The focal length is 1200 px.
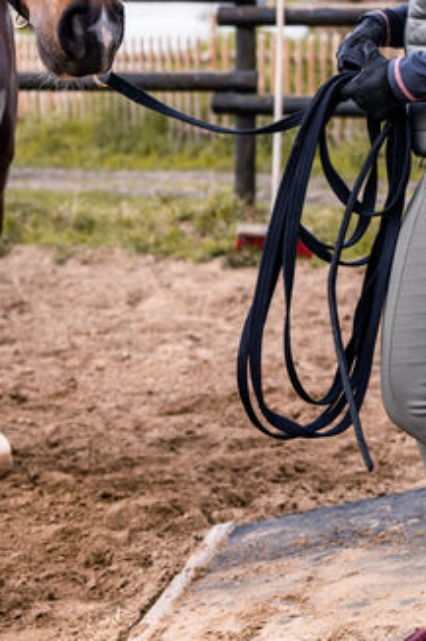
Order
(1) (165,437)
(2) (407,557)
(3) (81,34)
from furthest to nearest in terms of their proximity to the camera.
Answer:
(1) (165,437), (2) (407,557), (3) (81,34)

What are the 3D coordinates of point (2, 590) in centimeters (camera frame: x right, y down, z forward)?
(-56, 72, 327)

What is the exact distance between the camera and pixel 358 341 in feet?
7.95

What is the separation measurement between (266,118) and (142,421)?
418 centimetres

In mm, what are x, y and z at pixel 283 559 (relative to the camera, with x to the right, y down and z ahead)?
(188, 632, 3248)

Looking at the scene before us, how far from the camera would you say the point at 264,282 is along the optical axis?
249 centimetres

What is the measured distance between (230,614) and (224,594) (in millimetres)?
143

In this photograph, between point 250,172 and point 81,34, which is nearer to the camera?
point 81,34

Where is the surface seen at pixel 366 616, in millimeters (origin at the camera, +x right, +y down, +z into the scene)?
(342, 657, 2735)

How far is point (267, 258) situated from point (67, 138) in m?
10.5

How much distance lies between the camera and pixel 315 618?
2790 millimetres

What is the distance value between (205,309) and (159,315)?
243 mm

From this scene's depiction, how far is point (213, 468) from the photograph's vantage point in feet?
13.8

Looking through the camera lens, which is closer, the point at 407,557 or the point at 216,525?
the point at 407,557

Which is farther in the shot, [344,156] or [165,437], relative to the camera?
[344,156]

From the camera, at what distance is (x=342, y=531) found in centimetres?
337

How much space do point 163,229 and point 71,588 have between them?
4571mm

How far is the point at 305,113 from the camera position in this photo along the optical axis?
2.38 meters

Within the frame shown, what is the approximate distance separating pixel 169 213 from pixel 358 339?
224 inches

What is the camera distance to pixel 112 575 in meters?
3.38

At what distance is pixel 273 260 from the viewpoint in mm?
2479

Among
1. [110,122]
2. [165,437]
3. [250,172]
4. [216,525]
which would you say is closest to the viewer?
[216,525]

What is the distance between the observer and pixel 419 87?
79.9 inches
